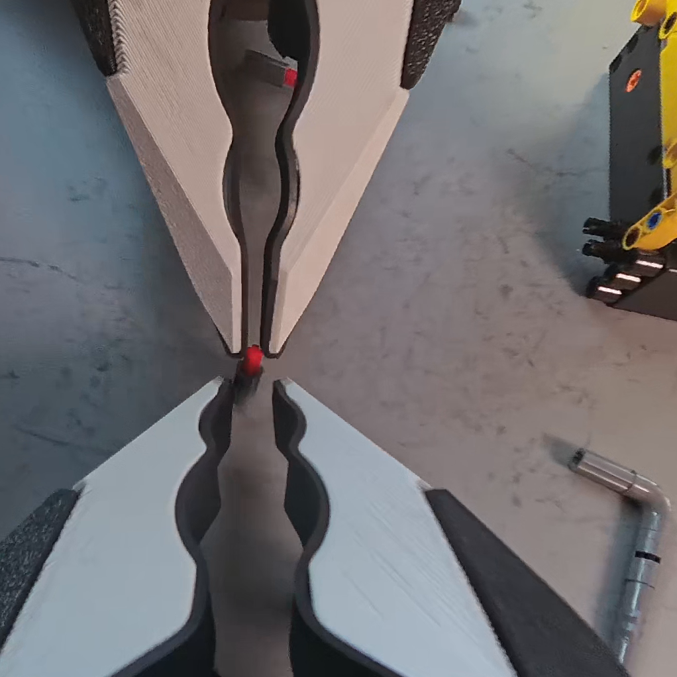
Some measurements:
distance camera to the spot at pixel <430, 392>:
17 cm
distance camera to the spot at pixel <52, 2>:
20 cm
distance camera to the spot at pixel <195, 637>:
6 cm
distance camera to the spot at pixel <583, 276>:
21 cm
distance camera to the spot at pixel <134, 91>:
11 cm
distance camera to the spot at pixel <676, 541>:
17 cm
